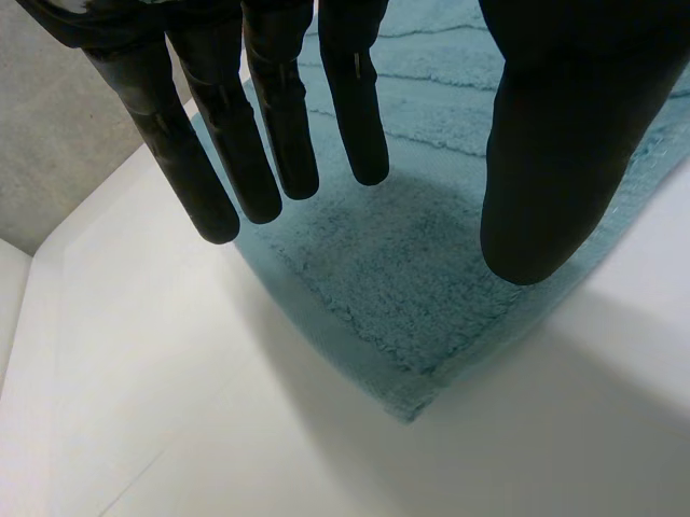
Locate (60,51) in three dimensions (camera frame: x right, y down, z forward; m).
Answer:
(-0.358, -0.266, 0.527)

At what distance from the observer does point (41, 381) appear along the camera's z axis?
303 mm

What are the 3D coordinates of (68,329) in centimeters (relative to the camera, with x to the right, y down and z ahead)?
(-21.6, 5.2, 32.6)

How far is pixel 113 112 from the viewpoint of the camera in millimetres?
579

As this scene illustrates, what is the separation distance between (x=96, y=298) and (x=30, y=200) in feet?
1.15

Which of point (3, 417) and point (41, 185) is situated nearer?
point (3, 417)

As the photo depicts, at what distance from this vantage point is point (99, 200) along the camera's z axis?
0.54 metres

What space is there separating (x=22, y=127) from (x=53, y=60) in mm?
94

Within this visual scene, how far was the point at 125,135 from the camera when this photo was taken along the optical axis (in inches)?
23.48

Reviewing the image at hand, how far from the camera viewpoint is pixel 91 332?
0.993ft

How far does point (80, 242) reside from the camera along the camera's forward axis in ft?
1.50

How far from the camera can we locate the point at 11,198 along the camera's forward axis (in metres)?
0.56

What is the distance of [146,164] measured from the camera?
53.1cm

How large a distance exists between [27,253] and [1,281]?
113 millimetres

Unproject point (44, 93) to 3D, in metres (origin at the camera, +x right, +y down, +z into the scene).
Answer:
(-0.384, -0.216, 0.535)

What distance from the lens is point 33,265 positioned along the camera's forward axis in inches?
20.81

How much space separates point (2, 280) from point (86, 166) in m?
0.19

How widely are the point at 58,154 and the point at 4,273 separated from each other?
17.5 centimetres

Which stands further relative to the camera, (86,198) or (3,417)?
(86,198)

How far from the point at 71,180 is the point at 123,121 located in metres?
0.11
